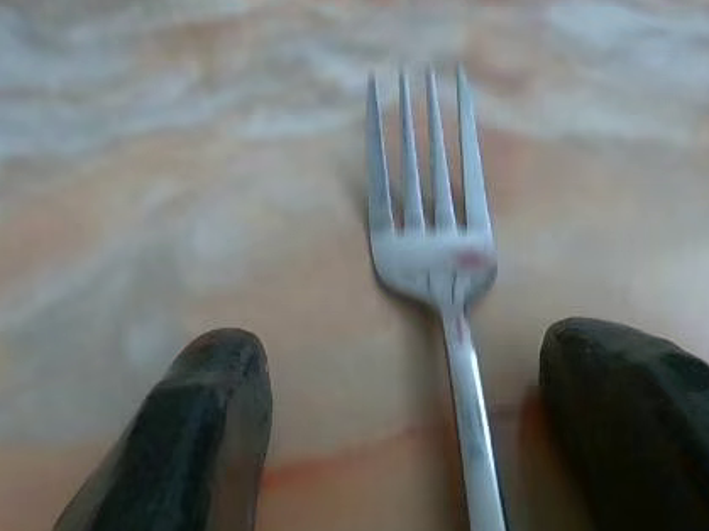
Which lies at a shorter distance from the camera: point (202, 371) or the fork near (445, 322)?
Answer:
point (202, 371)
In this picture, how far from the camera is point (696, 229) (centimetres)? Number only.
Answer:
13.4
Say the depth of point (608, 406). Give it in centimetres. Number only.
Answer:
8.5
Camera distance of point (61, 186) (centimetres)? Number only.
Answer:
14.8
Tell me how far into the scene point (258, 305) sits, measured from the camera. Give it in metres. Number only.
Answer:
0.122
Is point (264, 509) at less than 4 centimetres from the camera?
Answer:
No
